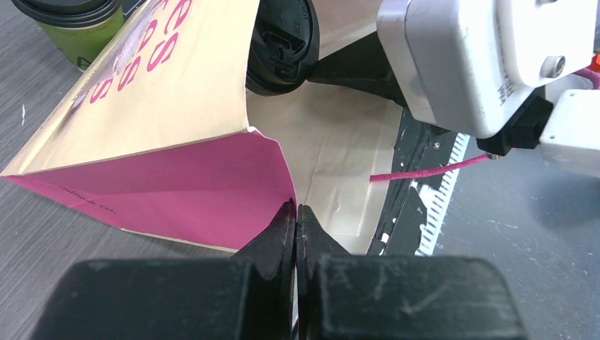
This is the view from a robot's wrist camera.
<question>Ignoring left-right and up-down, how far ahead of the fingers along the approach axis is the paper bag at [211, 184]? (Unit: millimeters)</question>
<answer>8 mm</answer>
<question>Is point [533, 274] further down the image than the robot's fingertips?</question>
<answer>Yes</answer>
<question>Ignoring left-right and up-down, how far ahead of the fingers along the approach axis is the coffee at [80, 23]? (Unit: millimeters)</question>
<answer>194 mm</answer>
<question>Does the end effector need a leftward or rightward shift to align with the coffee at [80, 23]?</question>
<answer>Left</answer>
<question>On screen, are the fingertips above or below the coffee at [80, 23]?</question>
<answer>Below</answer>
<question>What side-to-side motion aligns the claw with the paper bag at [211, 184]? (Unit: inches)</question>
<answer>Left: 1.6 in</answer>
